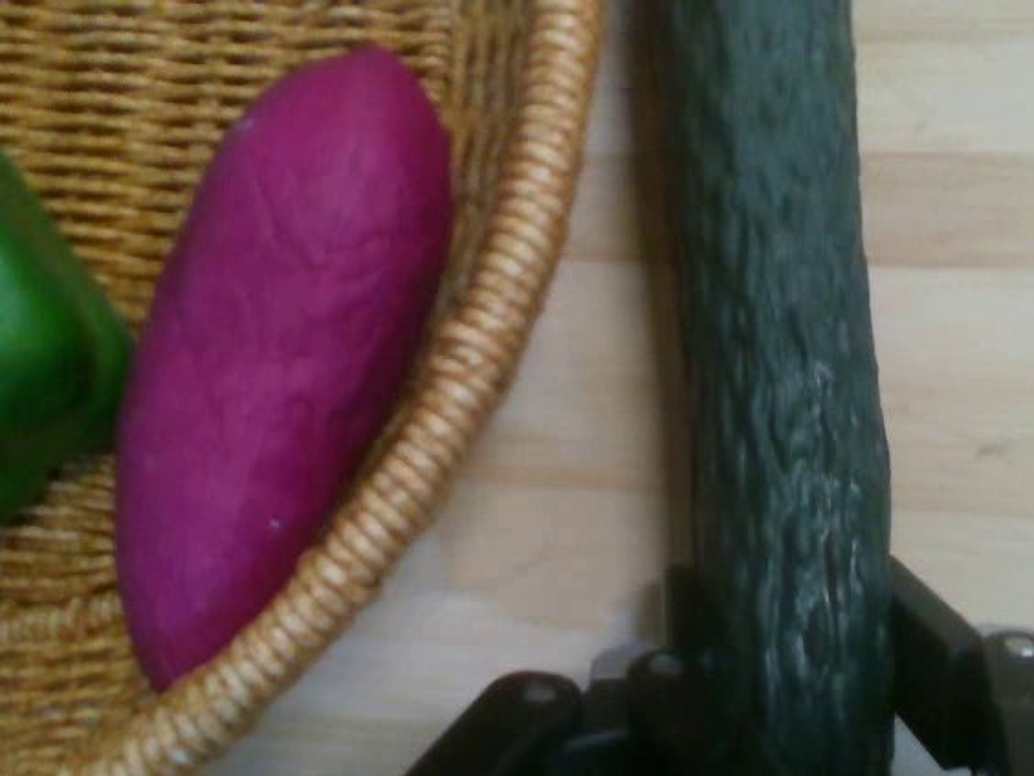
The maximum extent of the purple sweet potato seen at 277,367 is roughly 11.3 centimeters.
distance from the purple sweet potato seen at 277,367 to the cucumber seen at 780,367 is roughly 8.2 centimeters
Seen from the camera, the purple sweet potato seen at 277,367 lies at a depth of 18.5 centimeters.
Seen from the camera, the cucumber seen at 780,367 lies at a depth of 16.7 centimeters.
